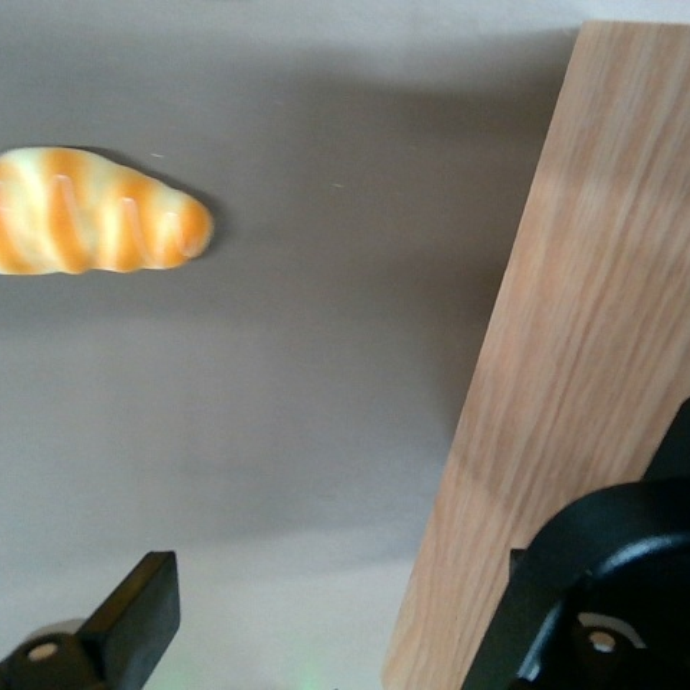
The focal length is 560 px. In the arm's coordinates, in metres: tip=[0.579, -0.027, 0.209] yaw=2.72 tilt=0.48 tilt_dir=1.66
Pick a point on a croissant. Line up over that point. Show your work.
Croissant: at (35, 209)
Going straight down, the gripper lands at: (270, 257)
Error right in the picture ≈ -0.105 m
Error up in the picture ≈ 0.051 m
Picture right, in the arm's axes = (cos(yaw), sin(yaw)) = (cos(2.72), sin(2.72)) = (-0.912, 0.409)
Picture up, in the arm's axes = (-sin(yaw), cos(yaw)) = (-0.409, -0.912)
Move = error right × picture right + error up × picture up = -0.105 × (-0.912, 0.409) + 0.051 × (-0.409, -0.912) = (0.075, -0.089) m
New position = tip + move = (0.579, -0.027) + (0.075, -0.089) = (0.654, -0.116) m
Distance to move = √(0.075² + (-0.089)²) = 0.116 m
Lined up to begin with (within 0.02 m)? 0.116 ≥ 0.02, so no
